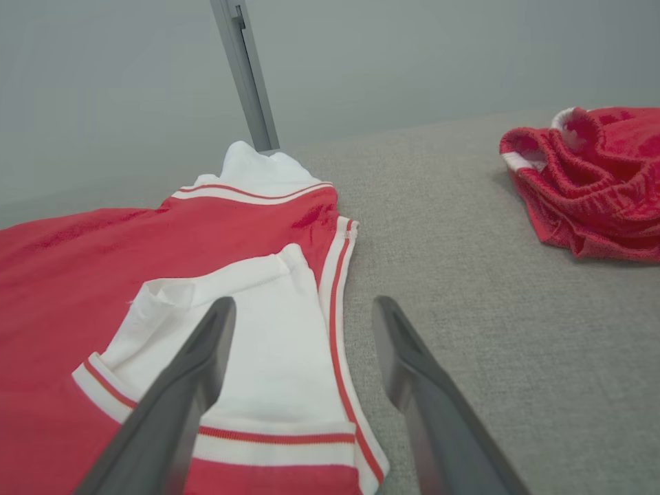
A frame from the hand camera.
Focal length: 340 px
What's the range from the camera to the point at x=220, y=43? ~64.4 cm.
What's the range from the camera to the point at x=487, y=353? ~16.7 cm.
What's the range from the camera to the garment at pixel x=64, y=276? ~24.8 cm.
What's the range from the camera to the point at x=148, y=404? ~6.2 cm.
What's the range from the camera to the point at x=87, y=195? ~41.1 cm.
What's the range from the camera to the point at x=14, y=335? ~20.4 cm.
